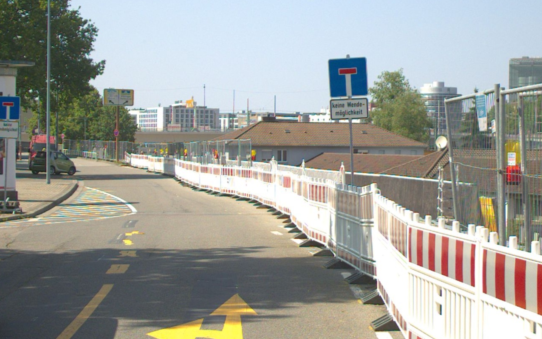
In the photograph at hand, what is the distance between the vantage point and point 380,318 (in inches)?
536

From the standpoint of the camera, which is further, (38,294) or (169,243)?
(169,243)

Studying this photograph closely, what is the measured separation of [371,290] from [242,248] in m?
6.96

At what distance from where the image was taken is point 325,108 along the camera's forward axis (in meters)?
22.5

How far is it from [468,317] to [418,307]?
5.44 ft

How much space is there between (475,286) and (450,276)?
42 centimetres

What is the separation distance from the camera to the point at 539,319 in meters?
7.30

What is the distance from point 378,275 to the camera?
1614 cm

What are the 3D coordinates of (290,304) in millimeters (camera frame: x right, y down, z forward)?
(200, 1377, 14873)

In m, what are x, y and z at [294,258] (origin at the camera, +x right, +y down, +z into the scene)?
(0.34, 1.27, 21.04)

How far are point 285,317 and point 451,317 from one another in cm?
452

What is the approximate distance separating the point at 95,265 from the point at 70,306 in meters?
4.92

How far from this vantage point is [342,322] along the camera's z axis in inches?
528

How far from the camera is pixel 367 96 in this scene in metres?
22.5

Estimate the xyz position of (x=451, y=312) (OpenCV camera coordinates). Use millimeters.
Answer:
(1187, 932, 9561)

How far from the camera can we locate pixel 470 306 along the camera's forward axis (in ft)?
29.1

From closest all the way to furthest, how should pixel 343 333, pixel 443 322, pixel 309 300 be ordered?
1. pixel 443 322
2. pixel 343 333
3. pixel 309 300

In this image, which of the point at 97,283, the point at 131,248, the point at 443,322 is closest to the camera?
the point at 443,322

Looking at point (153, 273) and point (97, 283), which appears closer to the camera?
point (97, 283)

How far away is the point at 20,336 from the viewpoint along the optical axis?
42.2 ft

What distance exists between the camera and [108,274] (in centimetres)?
1840

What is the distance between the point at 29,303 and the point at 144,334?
314 cm

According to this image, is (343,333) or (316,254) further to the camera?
(316,254)
